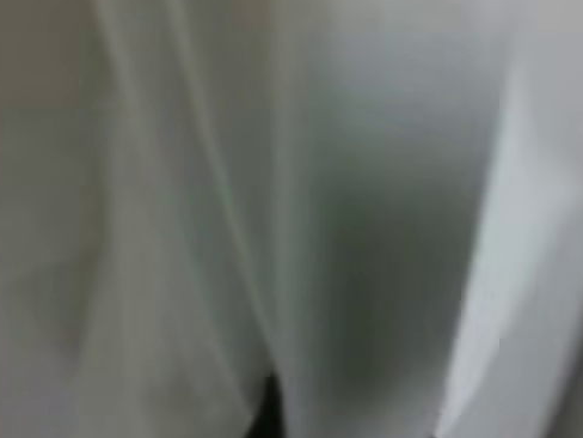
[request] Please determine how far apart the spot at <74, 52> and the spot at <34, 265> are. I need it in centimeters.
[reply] about 5.9 centimeters
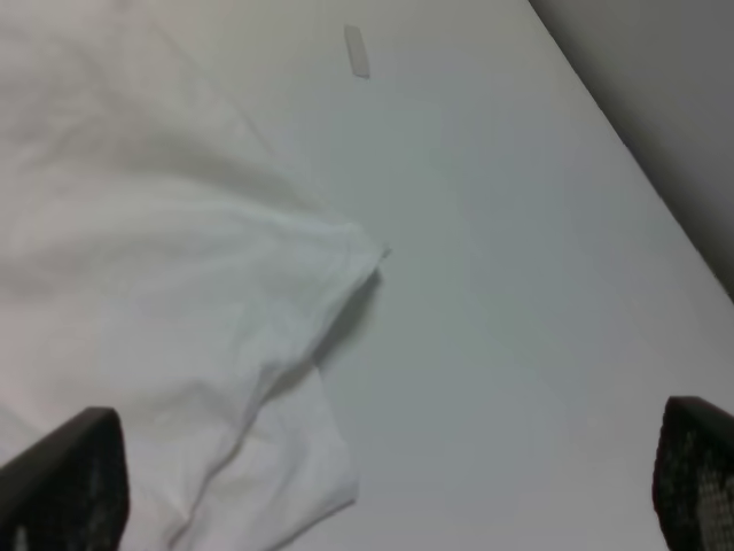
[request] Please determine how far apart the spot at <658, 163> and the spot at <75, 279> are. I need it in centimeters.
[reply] about 44.6 centimeters
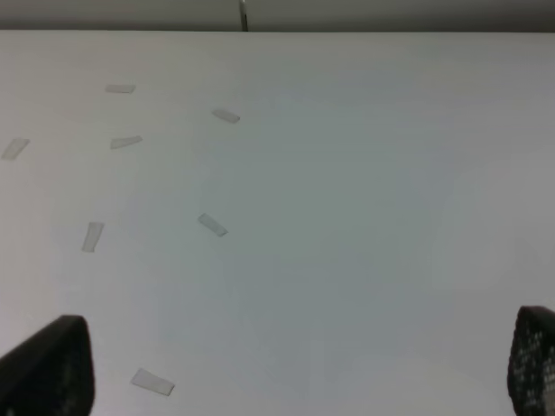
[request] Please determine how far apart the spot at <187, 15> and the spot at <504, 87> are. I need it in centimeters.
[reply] about 38.1 centimeters
